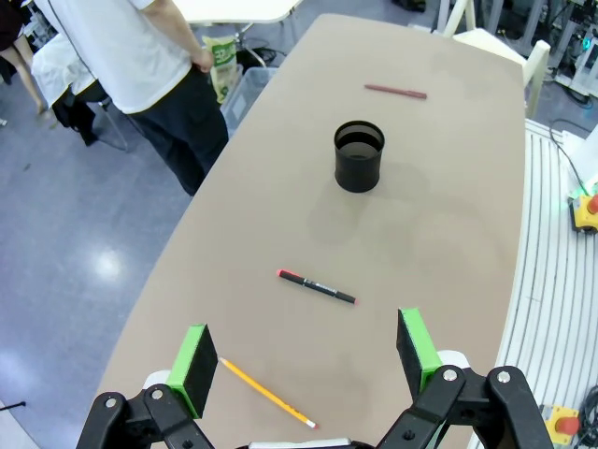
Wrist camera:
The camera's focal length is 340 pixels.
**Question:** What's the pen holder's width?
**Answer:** 7.2 cm

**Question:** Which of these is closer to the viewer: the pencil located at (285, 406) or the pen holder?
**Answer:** the pencil

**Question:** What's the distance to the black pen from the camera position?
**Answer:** 54.1 cm

